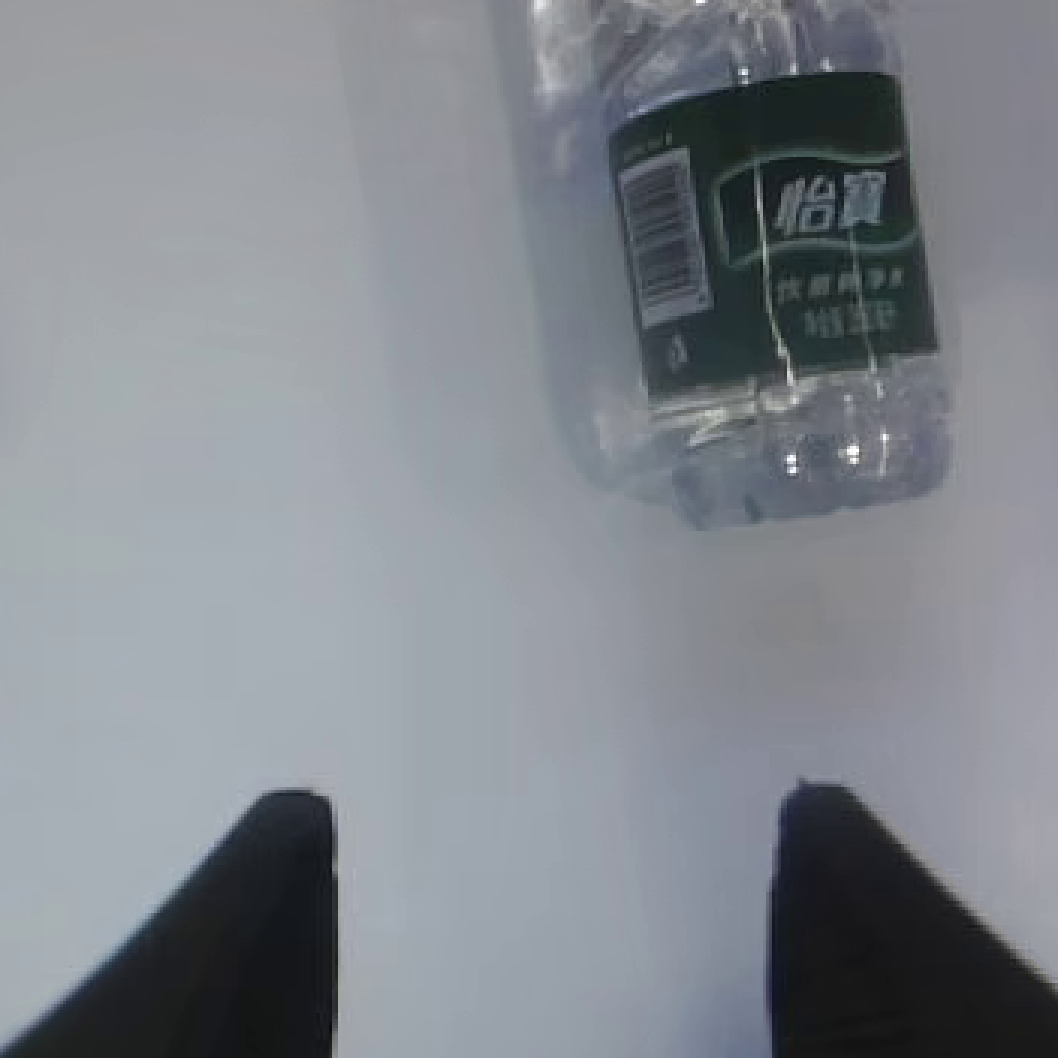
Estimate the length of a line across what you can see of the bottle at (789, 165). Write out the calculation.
Physical size: about 5.6 cm
Edge pixels: (617, 185), (907, 153)
Size in the image = sqrt((907 - 617)^2 + (185 - 153)^2) = 292 px
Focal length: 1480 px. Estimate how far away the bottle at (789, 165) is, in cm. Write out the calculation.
Depth = focal length * physical size / size in the image = 1480 * 5.6 / 292 = 28.4 cm
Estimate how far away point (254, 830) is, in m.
0.110
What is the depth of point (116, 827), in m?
0.323
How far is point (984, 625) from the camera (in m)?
0.339
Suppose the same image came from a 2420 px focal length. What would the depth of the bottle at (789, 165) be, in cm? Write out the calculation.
Depth = focal length * physical size / size in the image = 2420 * 5.6 / 292 = 46.4 cm
